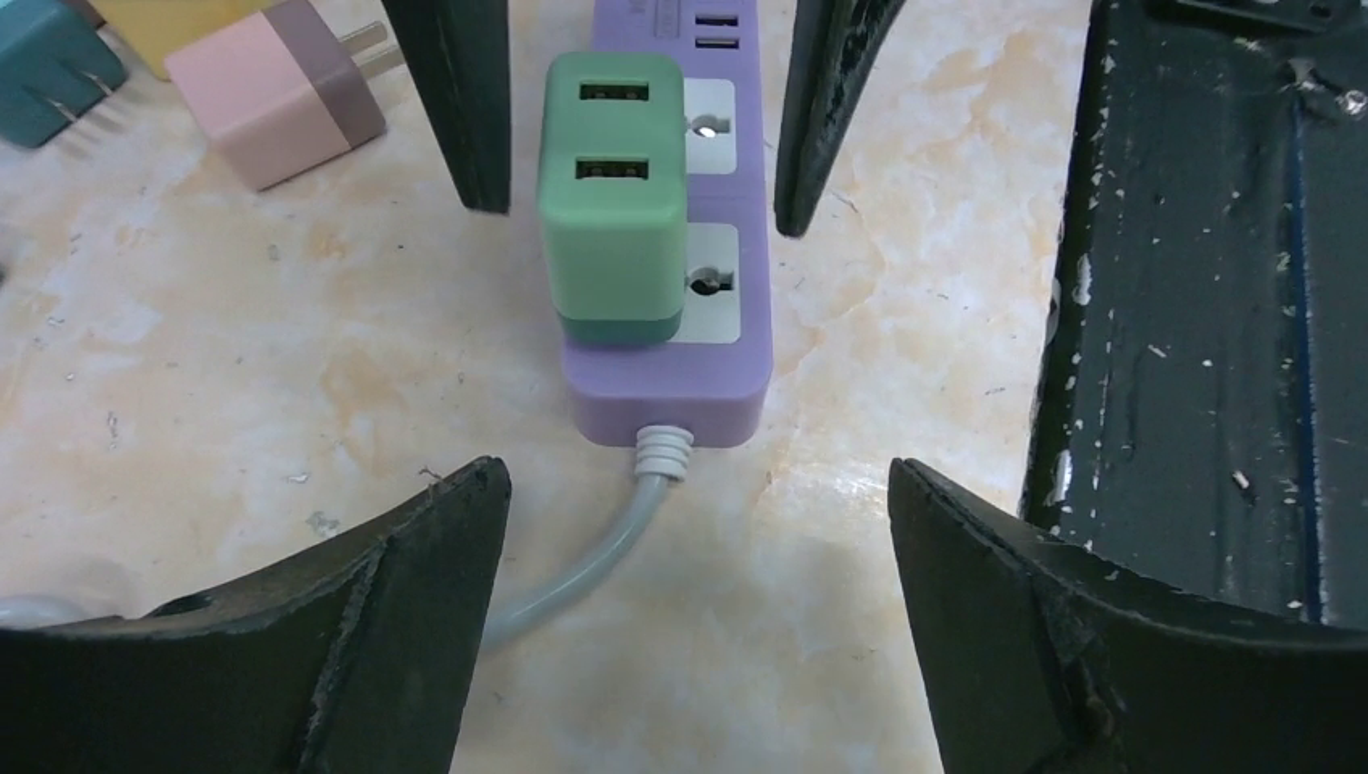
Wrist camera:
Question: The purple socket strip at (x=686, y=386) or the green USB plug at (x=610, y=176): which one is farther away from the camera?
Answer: purple socket strip

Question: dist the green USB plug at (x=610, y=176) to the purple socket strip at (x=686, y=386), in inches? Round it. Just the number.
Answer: 2

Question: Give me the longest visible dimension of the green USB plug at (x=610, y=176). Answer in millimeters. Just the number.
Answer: 56

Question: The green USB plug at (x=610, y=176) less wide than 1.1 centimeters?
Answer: No.

